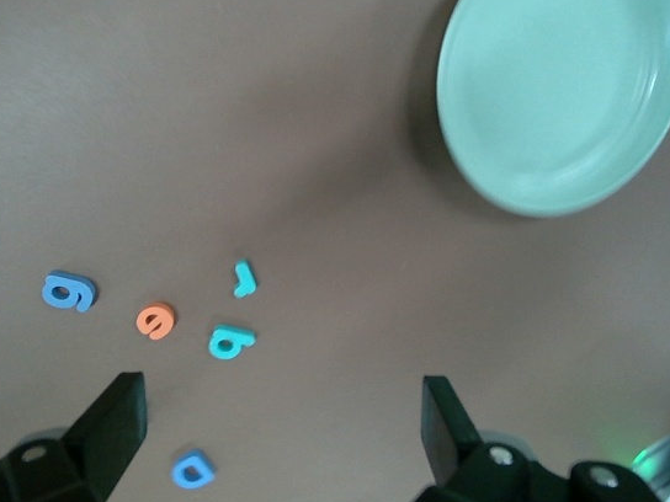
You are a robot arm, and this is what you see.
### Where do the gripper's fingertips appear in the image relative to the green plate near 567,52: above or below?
below

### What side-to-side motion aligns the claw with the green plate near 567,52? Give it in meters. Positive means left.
-0.195

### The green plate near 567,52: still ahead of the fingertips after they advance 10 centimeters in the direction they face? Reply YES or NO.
YES

